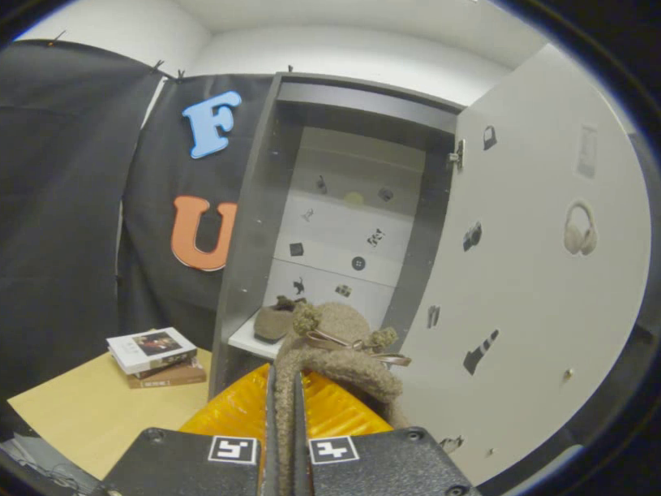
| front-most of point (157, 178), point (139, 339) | Point (139, 339) |
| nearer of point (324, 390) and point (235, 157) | Point (324, 390) |
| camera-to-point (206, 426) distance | 6.7cm |
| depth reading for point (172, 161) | 49.7cm |
